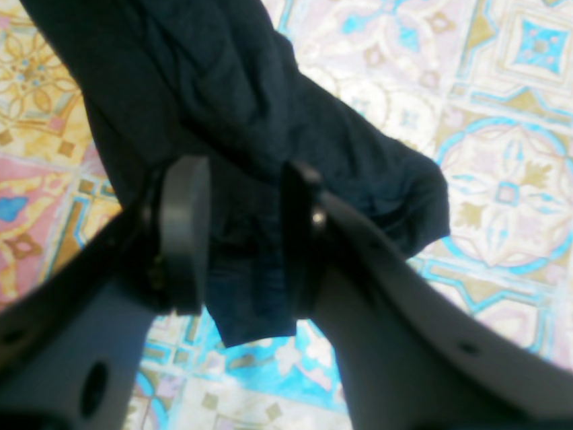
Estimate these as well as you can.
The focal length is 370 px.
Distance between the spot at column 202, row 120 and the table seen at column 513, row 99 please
17.6 centimeters
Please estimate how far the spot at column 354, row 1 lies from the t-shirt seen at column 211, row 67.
roughly 9.3 centimeters
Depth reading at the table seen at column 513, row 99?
That's 22.5 centimeters.
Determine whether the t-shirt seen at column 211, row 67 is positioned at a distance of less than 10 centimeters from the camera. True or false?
False
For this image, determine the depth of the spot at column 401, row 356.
Roughly 6.4 centimeters.
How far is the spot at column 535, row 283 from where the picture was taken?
22.1 centimeters or so.
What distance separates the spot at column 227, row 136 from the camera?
Depth: 17.0 centimeters.
